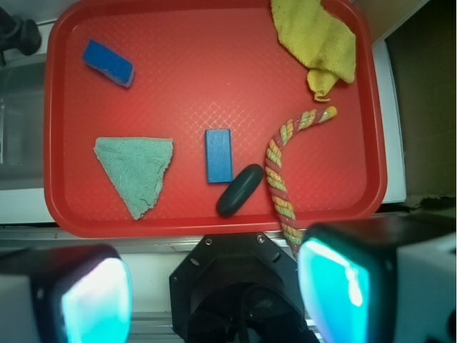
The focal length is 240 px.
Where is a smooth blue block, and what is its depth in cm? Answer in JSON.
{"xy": [219, 155], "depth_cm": 27.7}
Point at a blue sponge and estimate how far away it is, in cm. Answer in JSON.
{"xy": [107, 63], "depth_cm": 27.5}
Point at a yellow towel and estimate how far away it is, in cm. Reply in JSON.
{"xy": [313, 38], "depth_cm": 29.1}
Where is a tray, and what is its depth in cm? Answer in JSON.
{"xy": [214, 221], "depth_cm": 27.5}
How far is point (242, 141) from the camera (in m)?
0.289
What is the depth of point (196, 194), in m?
0.284
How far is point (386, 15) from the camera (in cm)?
25.6
